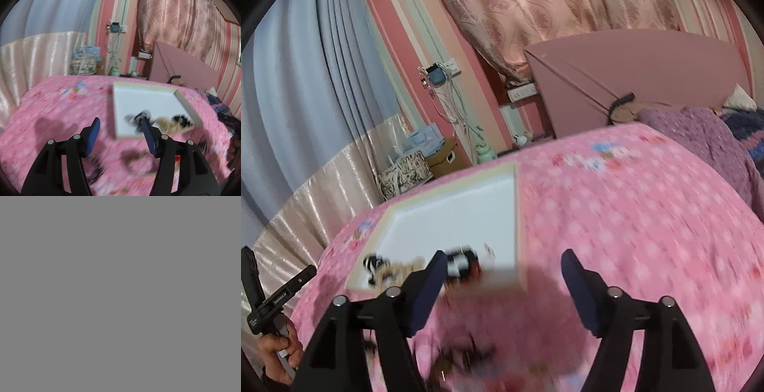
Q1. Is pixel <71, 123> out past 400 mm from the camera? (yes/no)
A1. No

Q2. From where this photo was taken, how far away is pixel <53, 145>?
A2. ~55 mm

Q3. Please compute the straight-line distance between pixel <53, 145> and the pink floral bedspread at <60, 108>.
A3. ~221 mm

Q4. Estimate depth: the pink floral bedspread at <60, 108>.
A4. ~238 mm

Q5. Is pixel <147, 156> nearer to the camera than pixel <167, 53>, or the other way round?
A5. Pixel <147, 156>

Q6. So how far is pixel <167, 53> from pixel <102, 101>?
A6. ~1039 mm

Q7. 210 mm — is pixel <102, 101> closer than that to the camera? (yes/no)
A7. No

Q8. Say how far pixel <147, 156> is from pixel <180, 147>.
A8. ~146 mm

